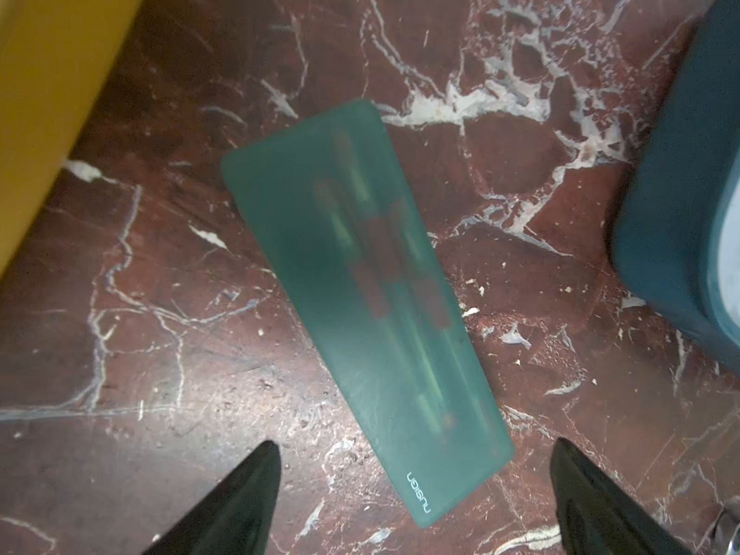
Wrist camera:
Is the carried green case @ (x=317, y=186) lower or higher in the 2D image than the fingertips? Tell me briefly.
The carried green case @ (x=317, y=186) is higher in the 2D image.
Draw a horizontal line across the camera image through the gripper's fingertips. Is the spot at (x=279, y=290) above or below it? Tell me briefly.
In the camera image, the spot at (x=279, y=290) is above the gripper's fingertips.
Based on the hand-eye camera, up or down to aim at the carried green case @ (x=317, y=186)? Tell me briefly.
Should be up.
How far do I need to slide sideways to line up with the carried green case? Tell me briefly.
Something like 0.041 metres left.
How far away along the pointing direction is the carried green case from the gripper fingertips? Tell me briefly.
I'd say 0.073 metres.
